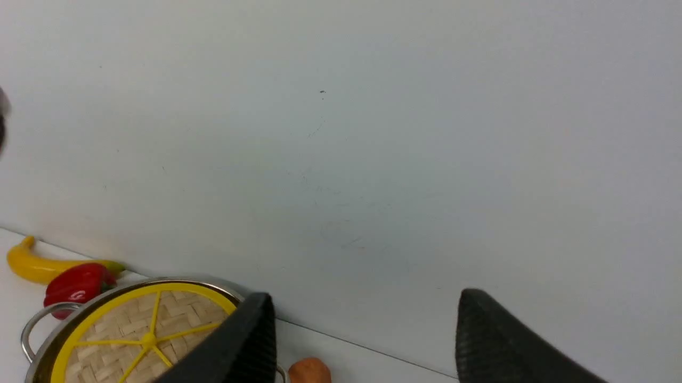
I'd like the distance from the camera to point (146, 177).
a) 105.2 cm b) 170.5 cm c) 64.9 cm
c
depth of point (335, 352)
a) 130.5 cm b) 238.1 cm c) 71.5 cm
c
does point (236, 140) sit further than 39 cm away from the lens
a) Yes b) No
a
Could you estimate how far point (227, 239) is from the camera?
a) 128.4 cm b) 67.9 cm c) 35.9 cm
b
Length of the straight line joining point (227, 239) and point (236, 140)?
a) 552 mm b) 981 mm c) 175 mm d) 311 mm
c
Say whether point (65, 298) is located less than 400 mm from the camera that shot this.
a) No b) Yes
a
